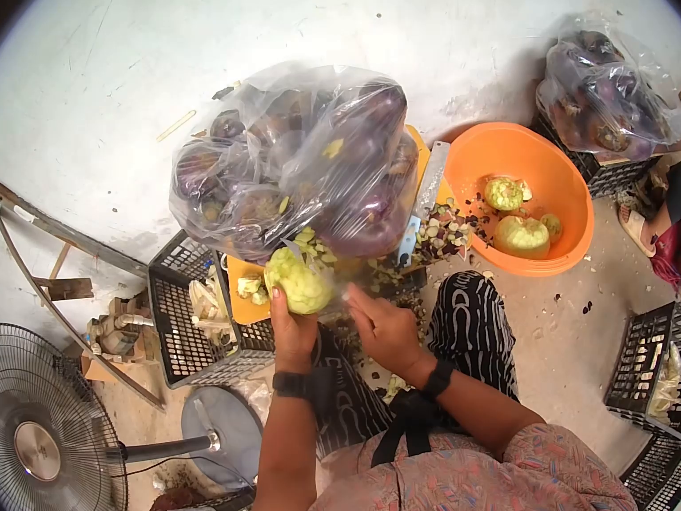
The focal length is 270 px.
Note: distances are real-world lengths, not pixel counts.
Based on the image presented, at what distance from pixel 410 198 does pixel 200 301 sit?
2.830 feet

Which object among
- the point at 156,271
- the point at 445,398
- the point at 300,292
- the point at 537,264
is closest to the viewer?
the point at 445,398

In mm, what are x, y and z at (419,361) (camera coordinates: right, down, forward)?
(101, 135, 323)

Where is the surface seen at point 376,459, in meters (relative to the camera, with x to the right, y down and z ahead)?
(0.046, 0.276, 0.292)

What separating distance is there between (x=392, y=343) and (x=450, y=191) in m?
0.40

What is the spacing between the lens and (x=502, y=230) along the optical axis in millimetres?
680

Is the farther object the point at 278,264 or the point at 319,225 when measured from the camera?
the point at 319,225

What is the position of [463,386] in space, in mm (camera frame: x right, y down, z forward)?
(160, 168, 299)

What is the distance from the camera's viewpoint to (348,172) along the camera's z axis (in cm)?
38.1

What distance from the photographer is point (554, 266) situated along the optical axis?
0.53 m

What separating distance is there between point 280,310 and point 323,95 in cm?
34.0

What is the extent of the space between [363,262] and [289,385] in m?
0.31

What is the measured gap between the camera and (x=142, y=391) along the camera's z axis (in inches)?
30.95

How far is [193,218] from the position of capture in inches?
16.76

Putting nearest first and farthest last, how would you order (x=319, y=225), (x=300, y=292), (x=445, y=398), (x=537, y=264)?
(x=445, y=398) → (x=300, y=292) → (x=319, y=225) → (x=537, y=264)

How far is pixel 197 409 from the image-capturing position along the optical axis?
2.526ft

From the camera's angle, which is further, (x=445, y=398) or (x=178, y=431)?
(x=178, y=431)

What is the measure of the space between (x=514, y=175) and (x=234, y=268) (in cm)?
95.7

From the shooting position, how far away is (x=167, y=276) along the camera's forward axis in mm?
885

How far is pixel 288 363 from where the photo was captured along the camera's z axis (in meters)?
0.37

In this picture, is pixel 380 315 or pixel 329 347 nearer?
pixel 380 315

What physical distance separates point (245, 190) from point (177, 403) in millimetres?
1015

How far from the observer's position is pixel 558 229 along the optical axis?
0.65 meters
